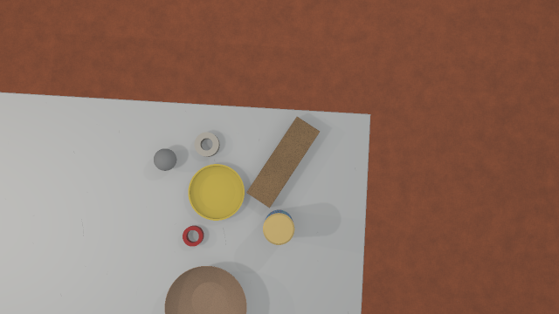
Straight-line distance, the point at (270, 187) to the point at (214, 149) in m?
About 0.175 m

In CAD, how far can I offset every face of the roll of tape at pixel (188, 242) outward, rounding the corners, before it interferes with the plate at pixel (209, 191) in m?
About 0.029 m

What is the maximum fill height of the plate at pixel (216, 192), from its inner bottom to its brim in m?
About 0.017 m

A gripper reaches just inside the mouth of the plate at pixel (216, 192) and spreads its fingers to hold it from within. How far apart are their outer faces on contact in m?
About 0.136 m

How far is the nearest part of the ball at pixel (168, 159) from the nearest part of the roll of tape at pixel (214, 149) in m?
About 0.051 m

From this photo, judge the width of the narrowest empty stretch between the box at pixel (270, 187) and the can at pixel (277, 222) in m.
About 0.011 m

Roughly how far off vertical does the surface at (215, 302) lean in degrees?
About 90 degrees

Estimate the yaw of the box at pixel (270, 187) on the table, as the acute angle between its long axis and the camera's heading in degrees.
About 34 degrees

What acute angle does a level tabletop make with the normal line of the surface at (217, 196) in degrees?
About 90 degrees

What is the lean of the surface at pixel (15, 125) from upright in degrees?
About 90 degrees

